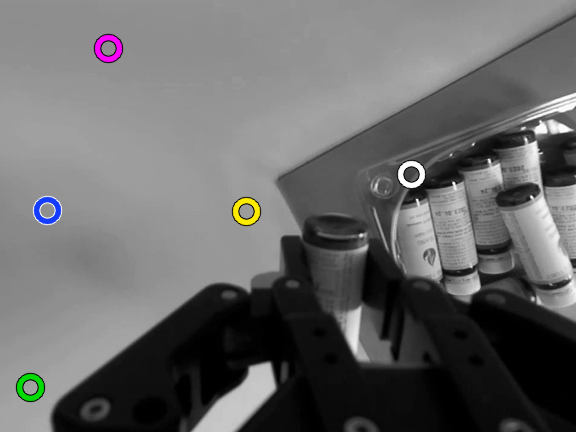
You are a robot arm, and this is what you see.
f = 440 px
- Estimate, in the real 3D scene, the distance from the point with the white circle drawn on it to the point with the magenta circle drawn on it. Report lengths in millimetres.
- Approx. 212 mm.
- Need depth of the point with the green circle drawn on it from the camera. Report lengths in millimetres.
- Approx. 313 mm.
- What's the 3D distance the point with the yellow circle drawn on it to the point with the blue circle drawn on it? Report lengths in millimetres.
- Approx. 136 mm.
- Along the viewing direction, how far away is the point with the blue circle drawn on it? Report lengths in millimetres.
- Approx. 289 mm.
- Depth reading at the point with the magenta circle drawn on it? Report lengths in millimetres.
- Approx. 273 mm.
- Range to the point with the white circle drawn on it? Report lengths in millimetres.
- Approx. 298 mm.
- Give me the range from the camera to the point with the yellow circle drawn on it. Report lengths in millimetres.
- Approx. 300 mm.
